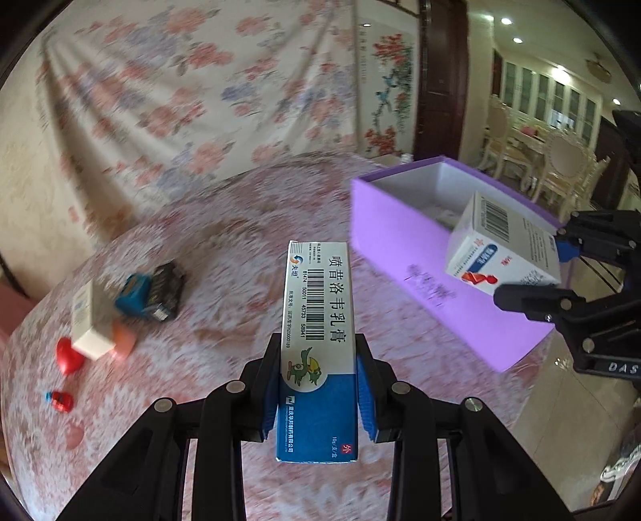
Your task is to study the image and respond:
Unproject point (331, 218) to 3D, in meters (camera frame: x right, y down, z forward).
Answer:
(0.028, -0.108, 0.443)

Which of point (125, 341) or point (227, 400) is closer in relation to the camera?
point (227, 400)

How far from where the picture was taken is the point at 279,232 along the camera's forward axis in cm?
42.2

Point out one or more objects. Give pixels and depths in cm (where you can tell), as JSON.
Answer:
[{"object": "red heart", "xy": [68, 357]}, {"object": "black box", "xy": [168, 289], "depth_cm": 30.8}, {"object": "pink floral tablecloth", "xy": [224, 249], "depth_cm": 40.2}, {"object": "white box", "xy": [90, 321]}, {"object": "small toy car", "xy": [60, 401]}, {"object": "container", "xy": [421, 261], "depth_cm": 26.3}]

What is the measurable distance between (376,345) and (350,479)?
15.0 centimetres

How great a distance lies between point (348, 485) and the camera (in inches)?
6.42

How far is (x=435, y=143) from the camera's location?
1693mm

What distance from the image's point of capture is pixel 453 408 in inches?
2.66

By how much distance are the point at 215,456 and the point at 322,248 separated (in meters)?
0.107

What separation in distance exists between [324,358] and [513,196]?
41.8 centimetres

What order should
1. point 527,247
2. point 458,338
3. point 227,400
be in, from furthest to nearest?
point 458,338
point 527,247
point 227,400

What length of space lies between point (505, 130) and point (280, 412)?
3.087 metres

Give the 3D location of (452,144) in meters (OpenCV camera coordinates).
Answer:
(1.349, -1.319, 1.918)

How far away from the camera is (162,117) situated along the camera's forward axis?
527 mm

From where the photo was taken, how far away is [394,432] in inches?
2.52

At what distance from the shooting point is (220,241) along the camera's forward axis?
16.50 inches

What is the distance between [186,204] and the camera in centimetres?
54.2

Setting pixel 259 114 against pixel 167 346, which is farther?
pixel 259 114
